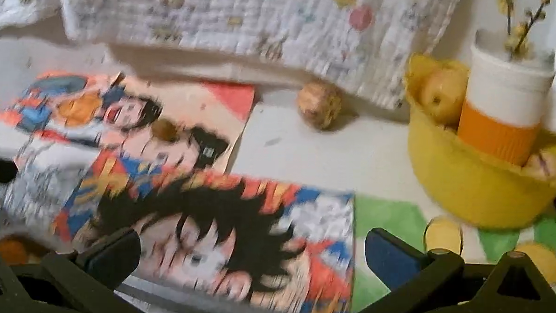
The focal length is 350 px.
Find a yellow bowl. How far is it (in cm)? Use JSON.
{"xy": [477, 194], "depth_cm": 24.2}
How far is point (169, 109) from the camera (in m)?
0.44
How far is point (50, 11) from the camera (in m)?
0.42
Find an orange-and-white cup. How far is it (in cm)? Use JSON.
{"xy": [505, 105], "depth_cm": 22.6}
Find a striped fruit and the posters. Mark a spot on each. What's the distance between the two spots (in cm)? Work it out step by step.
Striped fruit: pixel (320, 105), depth ~ 38.4 cm
Posters: pixel (249, 222), depth ~ 29.1 cm
Gap in the image plane ~ 13.5 cm
Depth gap = 38.4 - 29.1 = 9.3 cm
Total distance = sqrt(gap in the image plane**2 + depth gap**2) = sqrt(13.5**2 + 9.3**2) = 16.4 cm
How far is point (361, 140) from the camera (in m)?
0.39
